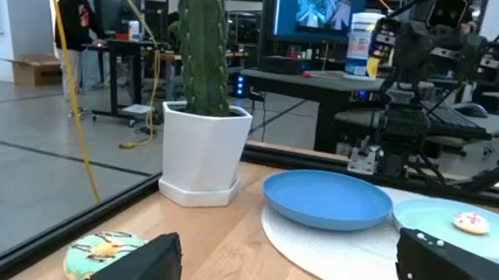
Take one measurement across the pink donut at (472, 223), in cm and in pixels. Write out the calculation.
Physical size ≈ 5.4 cm
Edges: (452, 224), (489, 224)
Size in the image = 489 − 452 = 37 px
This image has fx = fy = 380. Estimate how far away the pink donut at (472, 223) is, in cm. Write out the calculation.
Distance from the camera = focal length × physical size / size in the image = 380 × 5.4 / 37 = 55.5 cm
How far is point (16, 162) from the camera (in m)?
2.94
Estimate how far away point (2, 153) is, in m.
3.11
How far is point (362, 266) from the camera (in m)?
0.45
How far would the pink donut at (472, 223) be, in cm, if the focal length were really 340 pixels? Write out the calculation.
Distance from the camera = focal length × physical size / size in the image = 340 × 5.4 / 37 = 49.6 cm
